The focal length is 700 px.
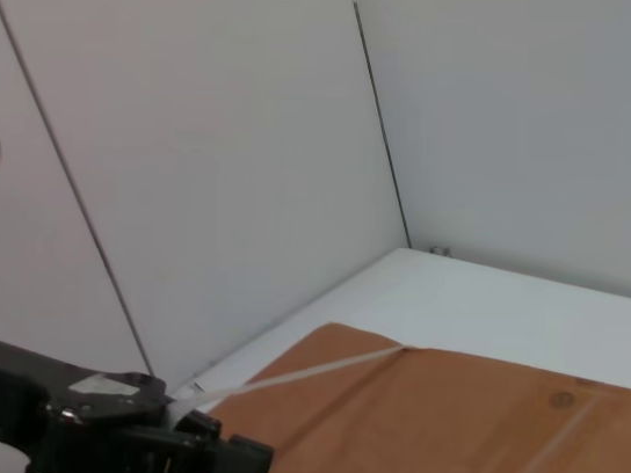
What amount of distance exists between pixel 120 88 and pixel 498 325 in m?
0.483

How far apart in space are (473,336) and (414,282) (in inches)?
6.70

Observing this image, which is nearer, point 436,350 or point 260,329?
point 436,350

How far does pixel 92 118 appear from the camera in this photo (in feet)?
2.483

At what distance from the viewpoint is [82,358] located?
2.648ft

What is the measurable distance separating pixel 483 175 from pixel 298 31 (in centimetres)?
28.8

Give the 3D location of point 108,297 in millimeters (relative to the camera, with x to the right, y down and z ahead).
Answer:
(-238, 70, 811)

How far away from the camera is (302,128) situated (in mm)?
902

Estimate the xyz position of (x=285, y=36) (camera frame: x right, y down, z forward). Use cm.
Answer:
(-3.6, -24.6, 86.3)

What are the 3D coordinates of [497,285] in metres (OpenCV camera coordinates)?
(0.217, 0.059, 0.843)

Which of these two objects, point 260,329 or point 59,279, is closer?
point 59,279

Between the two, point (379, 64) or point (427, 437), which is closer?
point (427, 437)

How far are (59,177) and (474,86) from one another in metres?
0.468

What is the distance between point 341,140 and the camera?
93.9 cm

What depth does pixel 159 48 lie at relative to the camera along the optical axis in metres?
0.780

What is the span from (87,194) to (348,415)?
1.209 feet

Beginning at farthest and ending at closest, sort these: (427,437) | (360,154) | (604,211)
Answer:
(360,154), (604,211), (427,437)

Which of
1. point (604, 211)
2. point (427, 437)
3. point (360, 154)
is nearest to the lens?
point (427, 437)

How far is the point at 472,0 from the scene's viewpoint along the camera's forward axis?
754 millimetres

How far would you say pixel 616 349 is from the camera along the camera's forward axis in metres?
0.666

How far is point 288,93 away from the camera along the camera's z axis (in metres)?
0.880

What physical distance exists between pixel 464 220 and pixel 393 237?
13.9 cm

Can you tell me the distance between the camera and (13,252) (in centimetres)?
74.0
